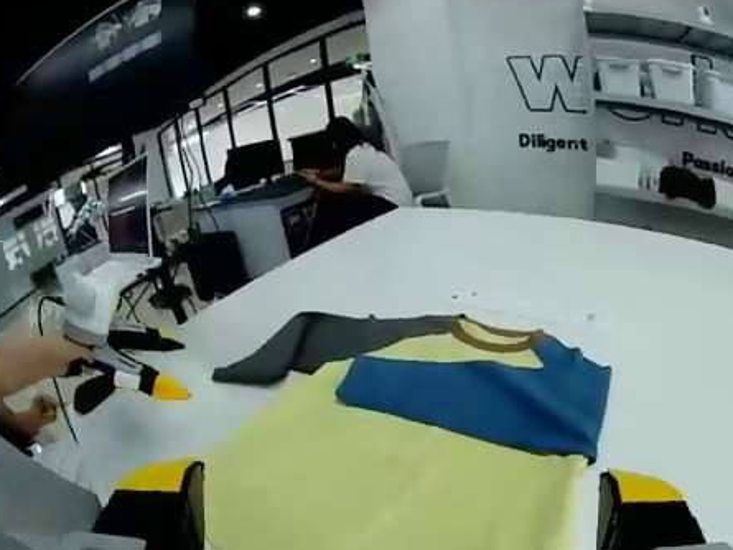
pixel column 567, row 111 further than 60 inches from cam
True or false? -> true
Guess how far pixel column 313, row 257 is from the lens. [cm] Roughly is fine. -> 88
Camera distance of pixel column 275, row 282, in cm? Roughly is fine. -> 77
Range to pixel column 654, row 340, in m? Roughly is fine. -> 0.36
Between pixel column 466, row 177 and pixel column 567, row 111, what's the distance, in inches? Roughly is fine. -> 39
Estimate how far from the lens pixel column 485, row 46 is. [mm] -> 2131
